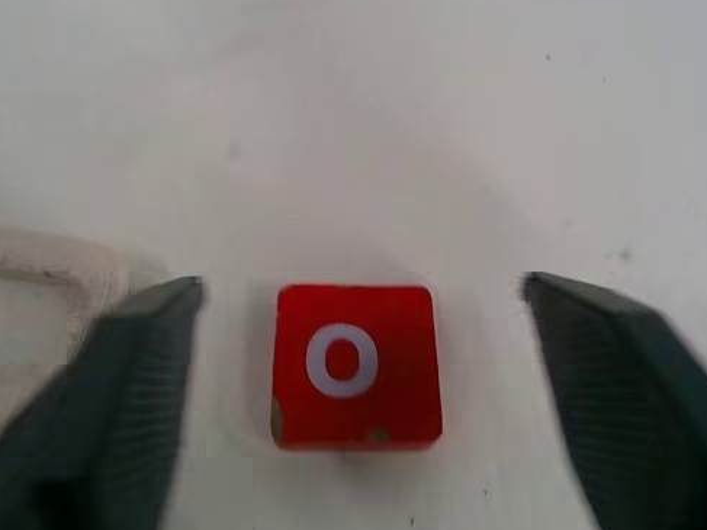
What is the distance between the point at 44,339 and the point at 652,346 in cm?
11.6

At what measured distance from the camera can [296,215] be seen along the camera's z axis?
0.14 metres

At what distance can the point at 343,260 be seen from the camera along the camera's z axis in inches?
5.30

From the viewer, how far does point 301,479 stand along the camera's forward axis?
0.12 metres

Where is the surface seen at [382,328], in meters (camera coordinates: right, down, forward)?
(0.006, 0.013, 0.122)

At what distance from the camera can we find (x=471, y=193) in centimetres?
14.6

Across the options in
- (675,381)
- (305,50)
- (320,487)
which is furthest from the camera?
(305,50)

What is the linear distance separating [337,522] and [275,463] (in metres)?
0.02

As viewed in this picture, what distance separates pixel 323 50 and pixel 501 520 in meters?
0.13

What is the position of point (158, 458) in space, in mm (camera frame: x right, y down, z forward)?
(-26, 26, 75)

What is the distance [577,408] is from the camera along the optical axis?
0.08 m

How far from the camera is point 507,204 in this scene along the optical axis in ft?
0.47

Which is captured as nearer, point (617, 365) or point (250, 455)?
point (617, 365)

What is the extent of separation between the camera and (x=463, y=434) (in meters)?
0.12

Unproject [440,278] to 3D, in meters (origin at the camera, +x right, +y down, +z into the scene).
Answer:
(0.020, 0.003, 0.133)

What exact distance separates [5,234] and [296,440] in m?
0.09

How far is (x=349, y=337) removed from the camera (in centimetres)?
12.0

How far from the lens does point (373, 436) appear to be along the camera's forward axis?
0.370 feet

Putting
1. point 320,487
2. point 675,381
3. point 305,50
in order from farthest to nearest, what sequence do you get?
1. point 305,50
2. point 320,487
3. point 675,381

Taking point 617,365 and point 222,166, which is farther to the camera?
point 222,166

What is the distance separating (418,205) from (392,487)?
0.217 ft

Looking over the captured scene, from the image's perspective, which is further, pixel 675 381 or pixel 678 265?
pixel 678 265

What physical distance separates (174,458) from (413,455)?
0.168ft
